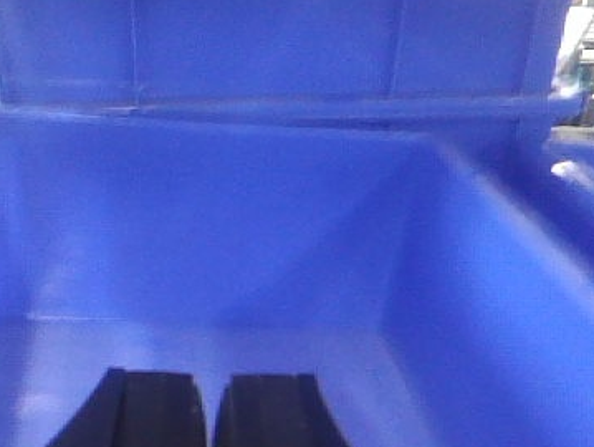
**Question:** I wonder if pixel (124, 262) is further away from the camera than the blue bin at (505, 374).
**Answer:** Yep.

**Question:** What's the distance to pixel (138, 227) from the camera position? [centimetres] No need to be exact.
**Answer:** Approximately 61 centimetres.

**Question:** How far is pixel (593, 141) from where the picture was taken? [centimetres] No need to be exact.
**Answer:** Approximately 67 centimetres.

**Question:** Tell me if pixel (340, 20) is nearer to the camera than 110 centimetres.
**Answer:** Yep.

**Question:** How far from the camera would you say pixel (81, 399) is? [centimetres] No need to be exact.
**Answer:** Approximately 54 centimetres.

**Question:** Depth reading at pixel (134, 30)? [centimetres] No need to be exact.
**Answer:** Approximately 57 centimetres.

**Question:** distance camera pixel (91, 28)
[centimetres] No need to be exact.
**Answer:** Approximately 56 centimetres.

